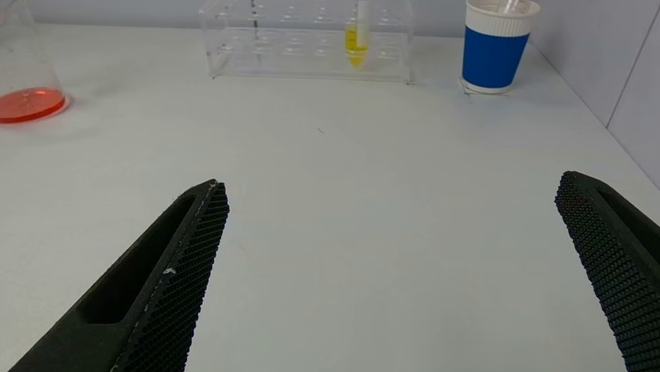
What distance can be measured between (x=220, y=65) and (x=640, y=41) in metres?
0.441

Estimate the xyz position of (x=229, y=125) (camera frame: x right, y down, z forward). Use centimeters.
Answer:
(-9.7, -5.8, 43.9)

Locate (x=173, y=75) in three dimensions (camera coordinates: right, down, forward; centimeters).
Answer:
(-18.4, -13.0, 53.8)

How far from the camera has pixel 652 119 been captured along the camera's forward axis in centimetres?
36.6

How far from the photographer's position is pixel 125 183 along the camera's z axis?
0.363 m

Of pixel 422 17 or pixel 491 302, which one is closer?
pixel 491 302

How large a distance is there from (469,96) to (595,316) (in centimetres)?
30.2

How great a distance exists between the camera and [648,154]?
0.368 m

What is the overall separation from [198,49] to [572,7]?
18.78 inches

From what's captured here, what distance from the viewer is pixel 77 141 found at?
416mm

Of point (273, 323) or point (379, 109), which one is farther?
point (379, 109)

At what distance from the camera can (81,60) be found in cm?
57.3

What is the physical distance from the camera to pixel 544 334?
0.242 m

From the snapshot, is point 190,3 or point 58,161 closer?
point 58,161

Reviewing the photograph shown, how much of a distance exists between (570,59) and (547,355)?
420 millimetres

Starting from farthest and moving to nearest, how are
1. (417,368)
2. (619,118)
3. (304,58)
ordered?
1. (304,58)
2. (619,118)
3. (417,368)

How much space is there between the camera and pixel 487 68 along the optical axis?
1.565ft

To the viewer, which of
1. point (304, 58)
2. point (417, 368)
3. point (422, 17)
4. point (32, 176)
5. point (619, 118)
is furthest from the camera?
point (422, 17)

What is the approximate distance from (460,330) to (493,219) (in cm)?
10.9

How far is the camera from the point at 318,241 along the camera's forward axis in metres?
0.308

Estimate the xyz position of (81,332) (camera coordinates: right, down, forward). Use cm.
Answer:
(-4.3, 2.5, 7.7)

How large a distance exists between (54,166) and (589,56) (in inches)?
21.50

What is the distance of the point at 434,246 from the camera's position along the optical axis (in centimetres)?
30.2
